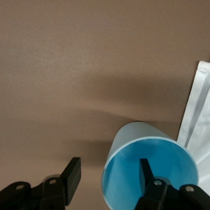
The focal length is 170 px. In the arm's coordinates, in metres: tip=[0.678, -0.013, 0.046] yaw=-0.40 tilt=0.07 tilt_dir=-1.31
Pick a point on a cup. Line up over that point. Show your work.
Cup: pixel (171, 164)
Where the gripper would land: (109, 170)
Gap right in the picture ≈ 0.062 m
Gap up in the picture ≈ 0.001 m
Picture right, in the arm's axes = (cos(yaw), sin(yaw)) = (cos(-0.40), sin(-0.40)) = (0.921, -0.389)
Picture up, in the arm's axes = (-sin(yaw), cos(yaw)) = (0.389, 0.921)
Move = gap right · picture right + gap up · picture up = 0.062 · (0.921, -0.389) + 0.001 · (0.389, 0.921) = (0.057, -0.023) m
Target = tip + move = (0.678, -0.013) + (0.057, -0.023) = (0.735, -0.036) m
Distance to move = √(0.057² + (-0.023)²) = 0.061 m
Lined up already (within 0.02 m)? 0.061 ≥ 0.02, so no
